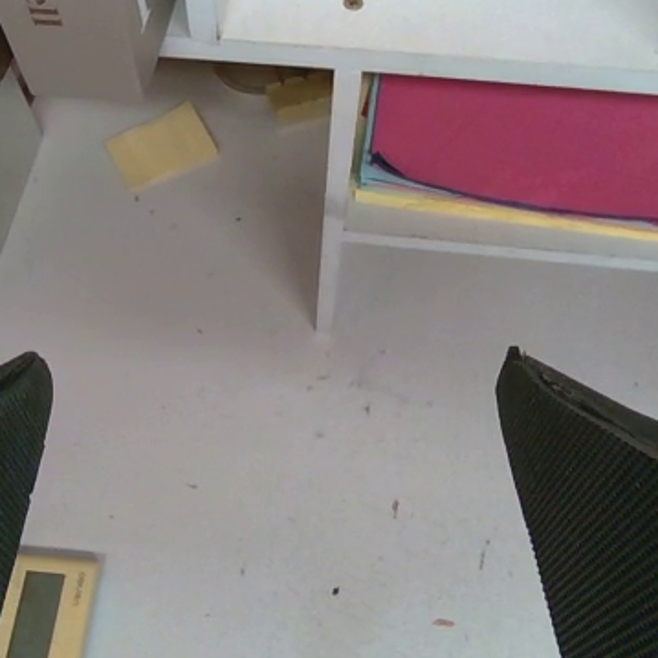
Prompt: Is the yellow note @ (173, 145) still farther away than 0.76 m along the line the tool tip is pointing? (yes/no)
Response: no

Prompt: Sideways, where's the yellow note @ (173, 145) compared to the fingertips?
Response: 0.081 m left, approximately.

